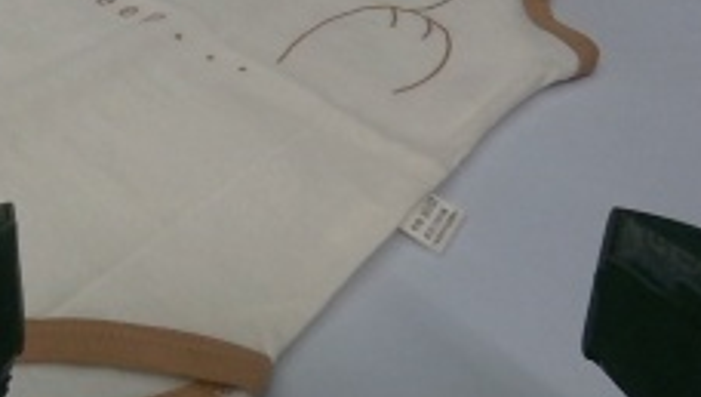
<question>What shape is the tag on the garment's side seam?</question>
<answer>It's roughly rectangular.</answer>
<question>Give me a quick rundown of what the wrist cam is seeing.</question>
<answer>A cream garment with brown trim and a line drawing printed on it lies on a plain pale surface. A small white tag with dark print sticks out from its side seam. Dark gripper fingers show at the left and right edges of the view.</answer>
<question>I'd like the distance from the camera to the side label at x=431, y=223. Reply in plain English.</question>
<answer>Around 19.7 cm.</answer>
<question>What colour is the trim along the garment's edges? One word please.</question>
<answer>Brown</answer>
<question>Between the surface at x=398, y=383 and the surface at x=493, y=207, how much farther out is the latter? Reply in plain English.</question>
<answer>The surface at x=493, y=207 is 4.7 cm farther back.</answer>
<question>Taking depth into account, what's the distance between the surface at x=684, y=346 and the side label at x=431, y=223? Reply in plain English.</question>
<answer>I'd say 11.7 cm.</answer>
